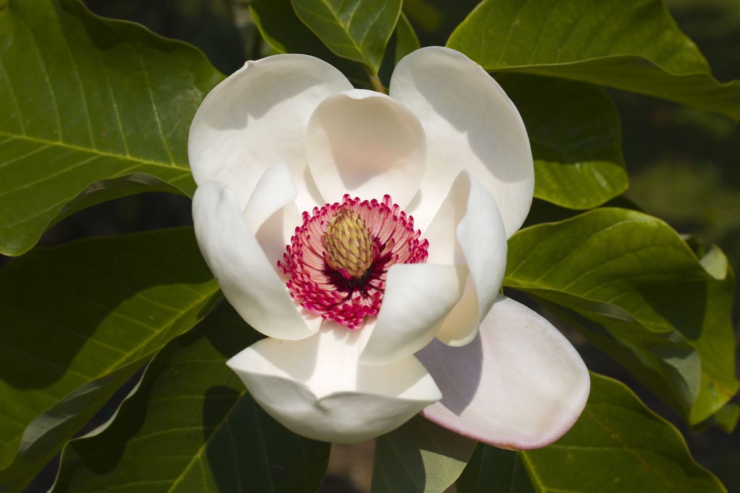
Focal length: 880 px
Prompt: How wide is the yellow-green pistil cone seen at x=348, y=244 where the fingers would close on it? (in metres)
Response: 0.011 metres

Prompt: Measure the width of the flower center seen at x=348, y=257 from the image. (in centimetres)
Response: 3.5 centimetres

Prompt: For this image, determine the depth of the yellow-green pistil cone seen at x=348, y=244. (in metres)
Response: 0.214 metres

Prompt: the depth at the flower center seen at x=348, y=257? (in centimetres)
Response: 21.6 centimetres

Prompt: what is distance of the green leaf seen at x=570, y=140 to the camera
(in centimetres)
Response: 24.5 centimetres

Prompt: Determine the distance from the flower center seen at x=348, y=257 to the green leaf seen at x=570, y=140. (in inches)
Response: 2.9 inches

